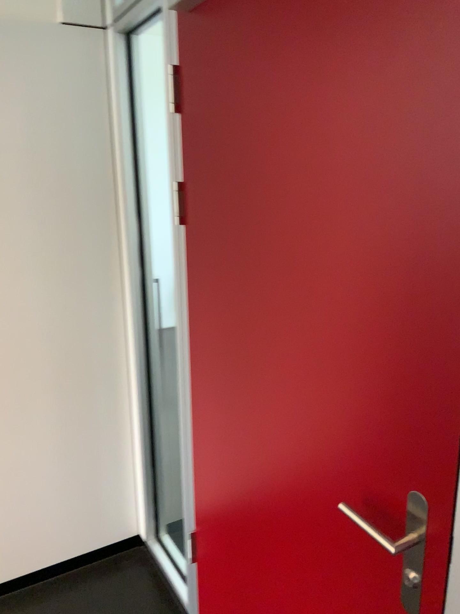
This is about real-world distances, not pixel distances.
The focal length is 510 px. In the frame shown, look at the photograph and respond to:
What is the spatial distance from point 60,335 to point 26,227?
1.39 feet

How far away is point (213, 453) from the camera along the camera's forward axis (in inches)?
60.8

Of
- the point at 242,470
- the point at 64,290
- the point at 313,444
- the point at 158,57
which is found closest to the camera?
the point at 313,444

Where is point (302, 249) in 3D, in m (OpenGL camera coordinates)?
(0.14, 0.10, -0.99)

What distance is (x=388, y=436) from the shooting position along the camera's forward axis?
34.2 inches

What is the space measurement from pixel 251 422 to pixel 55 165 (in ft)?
3.84

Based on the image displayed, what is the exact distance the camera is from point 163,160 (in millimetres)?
1848

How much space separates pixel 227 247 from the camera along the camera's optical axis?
126 cm

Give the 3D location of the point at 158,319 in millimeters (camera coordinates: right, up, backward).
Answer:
(-283, -75, -2043)

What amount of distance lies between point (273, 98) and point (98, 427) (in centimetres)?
156

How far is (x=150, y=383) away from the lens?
2107 millimetres

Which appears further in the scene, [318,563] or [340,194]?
[318,563]

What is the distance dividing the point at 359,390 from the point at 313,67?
59 cm

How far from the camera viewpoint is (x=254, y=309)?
1.19 m

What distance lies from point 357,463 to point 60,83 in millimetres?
1584

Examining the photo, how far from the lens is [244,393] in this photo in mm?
1308

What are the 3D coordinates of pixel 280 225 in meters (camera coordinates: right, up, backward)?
(0.11, 0.15, -1.05)

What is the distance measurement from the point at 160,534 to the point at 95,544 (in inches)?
11.0

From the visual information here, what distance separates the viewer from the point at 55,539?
212cm

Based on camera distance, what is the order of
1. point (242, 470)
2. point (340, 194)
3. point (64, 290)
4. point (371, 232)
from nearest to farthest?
point (371, 232)
point (340, 194)
point (242, 470)
point (64, 290)

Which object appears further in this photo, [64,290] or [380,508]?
[64,290]

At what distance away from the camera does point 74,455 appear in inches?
82.2
